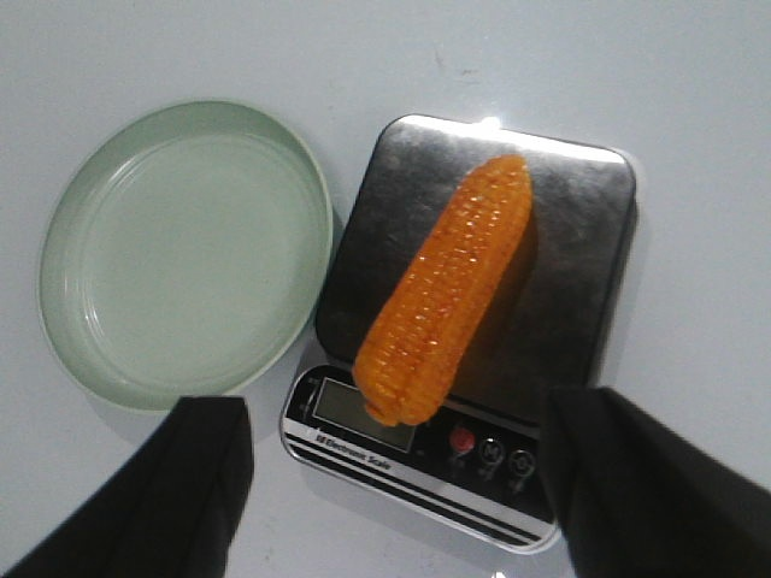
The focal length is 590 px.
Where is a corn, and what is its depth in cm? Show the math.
Position in the image: (448, 290)
Endpoints: (378, 421), (512, 154)
Apparent size = √((512 - 378)² + (421 - 154)²) = 299 px
Actual size ≈ 13.6 cm
Depth = focal length · actual size / apparent size = 590 · 13.6 / 299 = 26.8 cm
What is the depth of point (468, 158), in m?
0.311
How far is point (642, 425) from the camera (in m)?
0.092
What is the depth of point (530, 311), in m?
0.282
